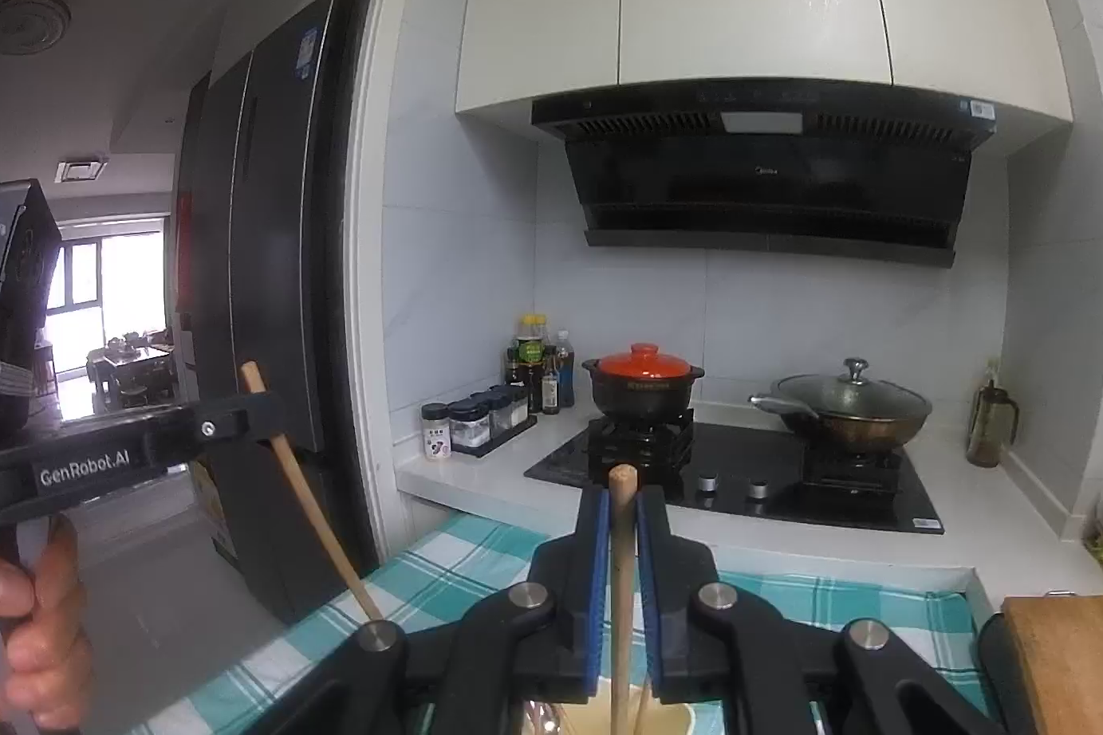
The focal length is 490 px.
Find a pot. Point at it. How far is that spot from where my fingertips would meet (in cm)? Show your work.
Where the fingertips would meet: at (623, 503), depth ≈ 12.9 cm
Pot: at (648, 387), depth ≈ 91.3 cm
Ahead = object depth - fingertip depth = 91.3 - 12.9 = 78.4 cm
Right of the fingertips ≈ 5.2 cm
Down from the fingertips ≈ -0.1 cm
Distance = √(ahead² + right² + down²) = √(78.4² + 5.2² + (-0.1)²) = 78.6 cm
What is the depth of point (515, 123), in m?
1.023
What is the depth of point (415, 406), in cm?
92.1
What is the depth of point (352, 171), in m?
0.703
